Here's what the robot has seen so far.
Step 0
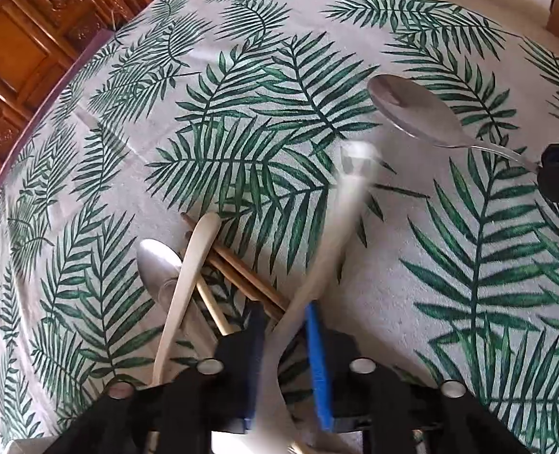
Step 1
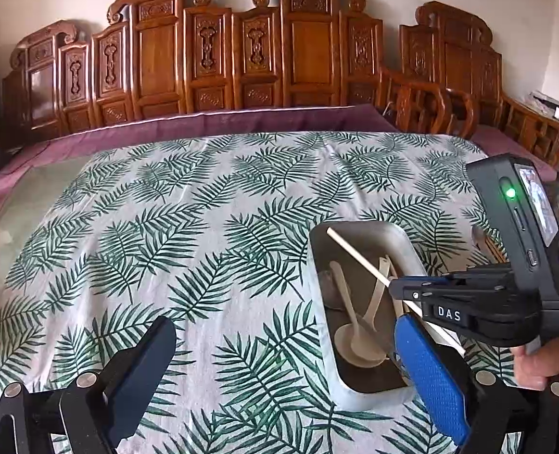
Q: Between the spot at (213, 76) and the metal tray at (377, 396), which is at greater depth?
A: spot at (213, 76)
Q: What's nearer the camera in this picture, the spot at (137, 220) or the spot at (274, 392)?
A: spot at (274, 392)
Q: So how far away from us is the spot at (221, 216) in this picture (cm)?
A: 44.9
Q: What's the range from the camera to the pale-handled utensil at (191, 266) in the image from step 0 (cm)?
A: 15.0
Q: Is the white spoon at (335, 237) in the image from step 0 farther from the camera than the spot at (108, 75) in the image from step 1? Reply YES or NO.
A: NO.
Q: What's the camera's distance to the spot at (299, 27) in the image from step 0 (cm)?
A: 21.7
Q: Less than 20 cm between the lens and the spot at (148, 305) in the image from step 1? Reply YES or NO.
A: NO.
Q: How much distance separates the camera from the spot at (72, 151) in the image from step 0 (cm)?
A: 26.0
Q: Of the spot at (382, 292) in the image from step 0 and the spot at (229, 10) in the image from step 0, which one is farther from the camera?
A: spot at (229, 10) in the image from step 0
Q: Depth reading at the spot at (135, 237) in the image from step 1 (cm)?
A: 40.8
